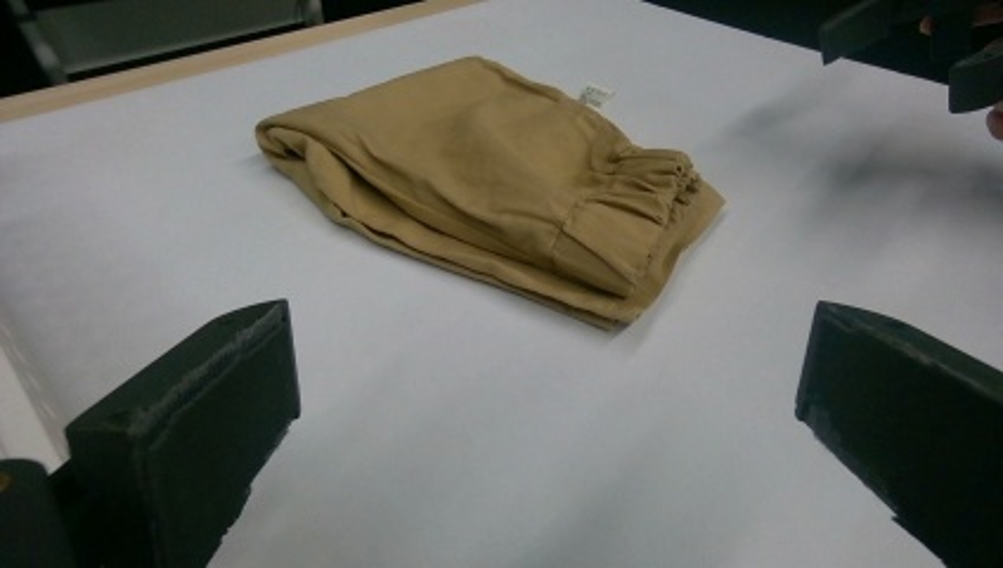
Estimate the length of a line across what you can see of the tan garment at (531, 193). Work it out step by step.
Actual span ≈ 22.1 cm
Endpoints: (320, 102), (676, 257)
Apparent span = √((676 - 320)² + (257 - 102)²) = 388 px
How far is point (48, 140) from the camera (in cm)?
30.8
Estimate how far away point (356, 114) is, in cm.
30.6
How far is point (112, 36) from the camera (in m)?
1.32
